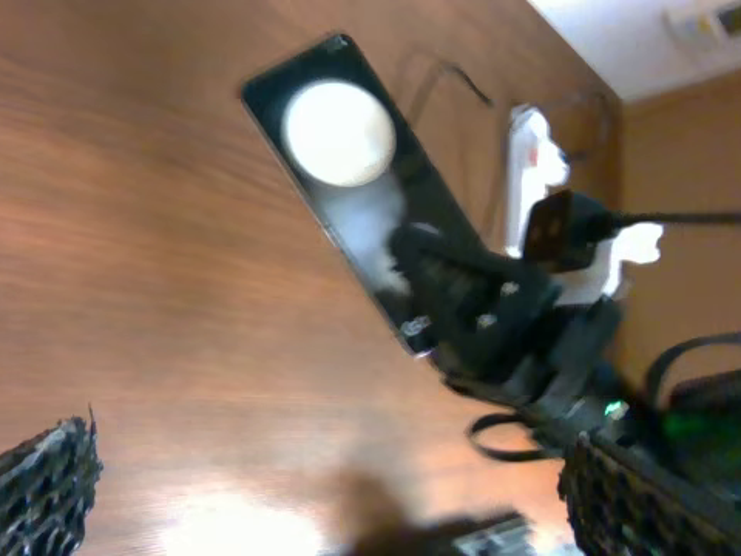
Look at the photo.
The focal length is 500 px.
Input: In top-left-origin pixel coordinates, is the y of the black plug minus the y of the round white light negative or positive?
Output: positive
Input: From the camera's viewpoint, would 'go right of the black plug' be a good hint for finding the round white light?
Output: no
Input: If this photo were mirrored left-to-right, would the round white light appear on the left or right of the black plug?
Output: right
